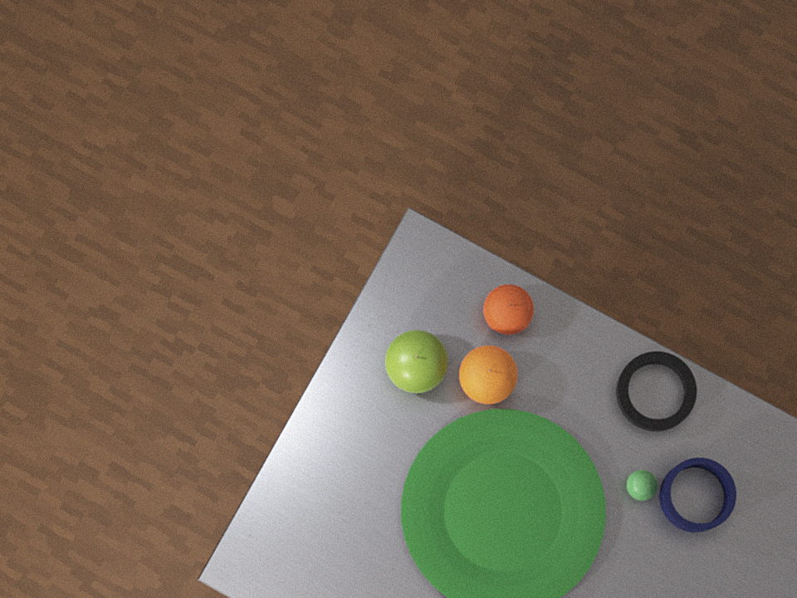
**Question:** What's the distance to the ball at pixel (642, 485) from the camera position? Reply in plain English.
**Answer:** Seen from the camera, the ball at pixel (642, 485) lies at a depth of 2.71m.

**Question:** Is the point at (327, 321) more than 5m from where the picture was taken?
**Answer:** No.

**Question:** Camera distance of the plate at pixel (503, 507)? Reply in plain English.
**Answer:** From where the picture was taken, the plate at pixel (503, 507) is about 2.74m away.

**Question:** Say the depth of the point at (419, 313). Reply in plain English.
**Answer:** In this image, the depth of the point at (419, 313) is roughly 2.79m.

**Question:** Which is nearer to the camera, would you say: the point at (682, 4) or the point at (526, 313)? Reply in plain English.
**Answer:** Of the point at (682, 4) and the point at (526, 313), the shallower in depth is the point at (526, 313).

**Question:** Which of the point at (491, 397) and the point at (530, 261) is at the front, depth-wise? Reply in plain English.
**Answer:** Out of the point at (491, 397) and the point at (530, 261), closest to the camera is the point at (491, 397).

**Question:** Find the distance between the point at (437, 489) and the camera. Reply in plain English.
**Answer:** The distance from the camera to the point at (437, 489) is 2.74m.

